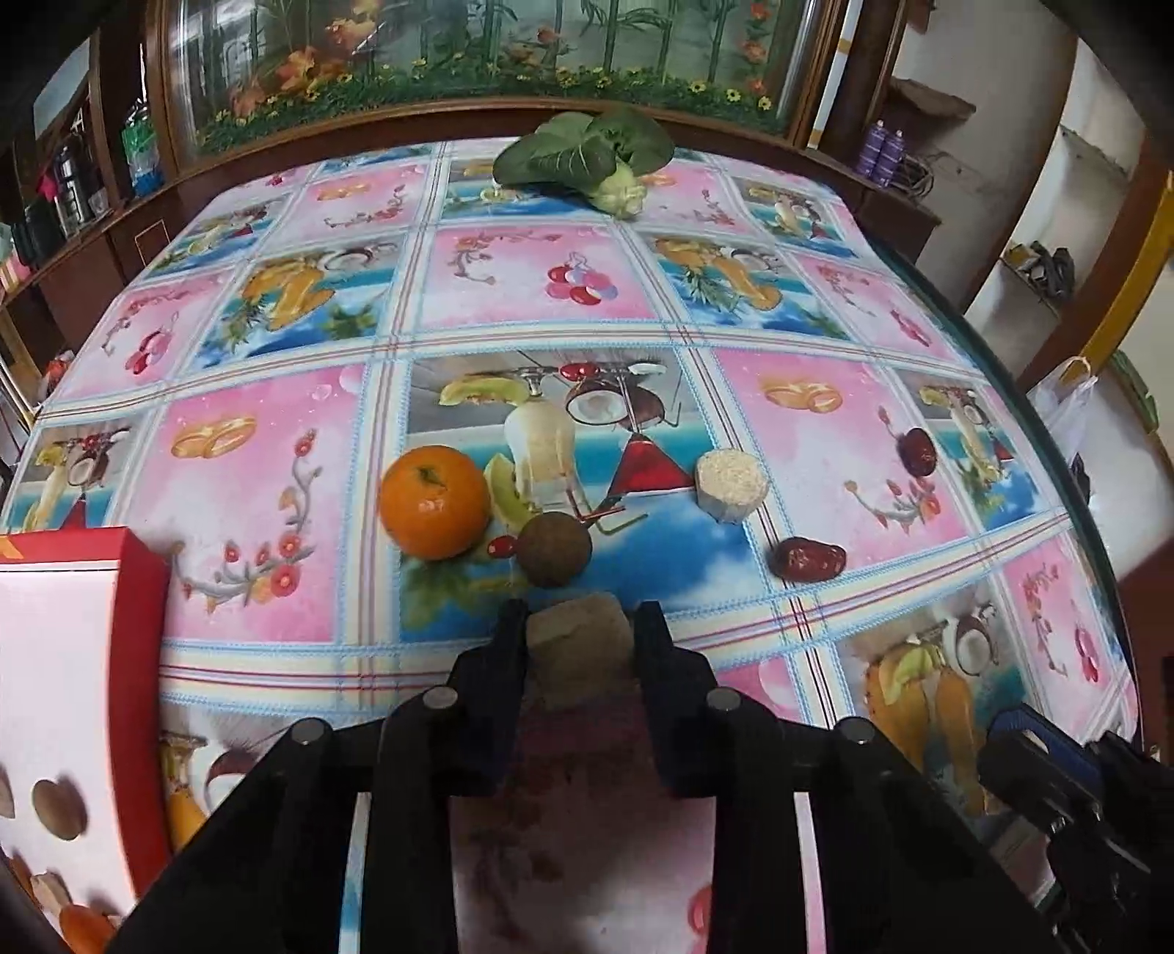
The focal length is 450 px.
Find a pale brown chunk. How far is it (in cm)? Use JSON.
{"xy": [579, 641], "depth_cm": 10.4}
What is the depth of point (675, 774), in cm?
6.5
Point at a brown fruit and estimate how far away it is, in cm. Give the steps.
Location: (555, 549)
Endpoints: (526, 576), (580, 521)
Size in the image = sqrt((580 - 526)^2 + (576 - 521)^2) = 77 px
Physical size: about 2.3 cm
Distance from the camera = focal length * physical size / size in the image = 450 * 2.3 / 77 = 13.4 cm
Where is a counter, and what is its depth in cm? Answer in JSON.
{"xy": [243, 478], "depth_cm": 14.5}
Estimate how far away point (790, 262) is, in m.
0.308
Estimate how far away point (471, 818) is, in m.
0.098
